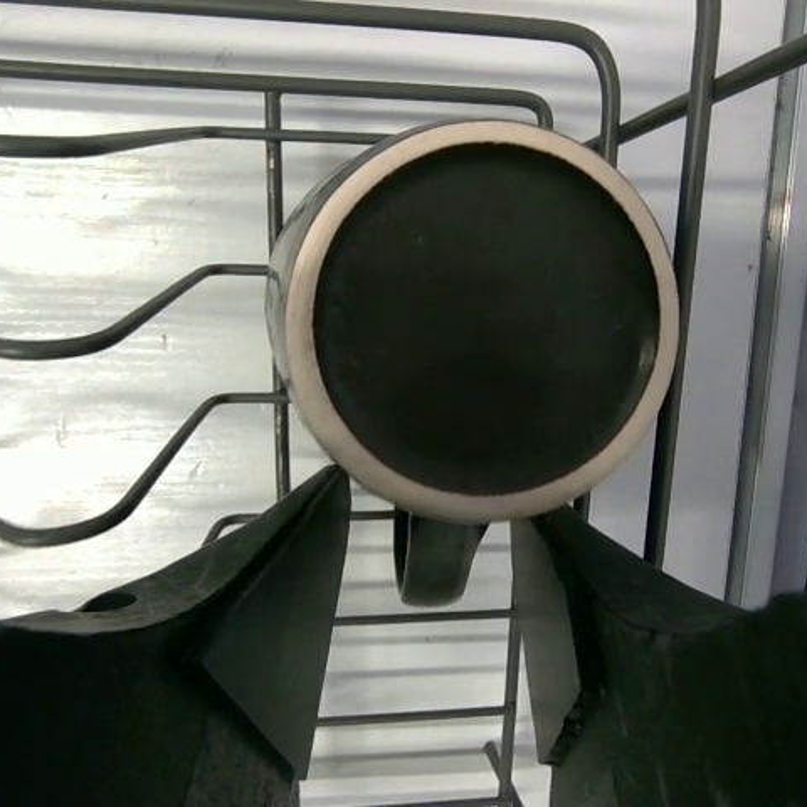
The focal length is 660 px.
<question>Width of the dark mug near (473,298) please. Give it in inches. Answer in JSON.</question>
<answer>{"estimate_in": 1.9}</answer>
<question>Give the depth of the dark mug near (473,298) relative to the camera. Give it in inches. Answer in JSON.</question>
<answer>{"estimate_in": 3.2}</answer>
